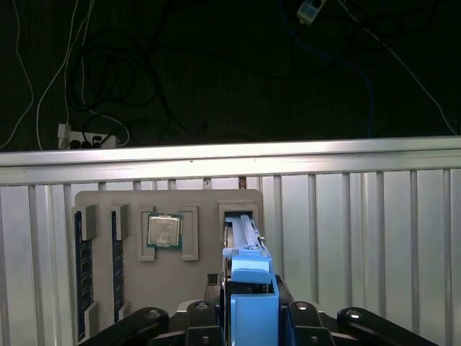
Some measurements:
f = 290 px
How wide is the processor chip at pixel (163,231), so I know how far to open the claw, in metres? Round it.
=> 0.04 metres
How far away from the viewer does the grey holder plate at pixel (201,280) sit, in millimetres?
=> 317 millimetres
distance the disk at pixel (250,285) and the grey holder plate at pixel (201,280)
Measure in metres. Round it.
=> 0.20 metres
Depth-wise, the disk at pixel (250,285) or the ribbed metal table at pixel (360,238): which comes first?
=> The disk
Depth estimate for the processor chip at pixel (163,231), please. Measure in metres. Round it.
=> 0.30 metres
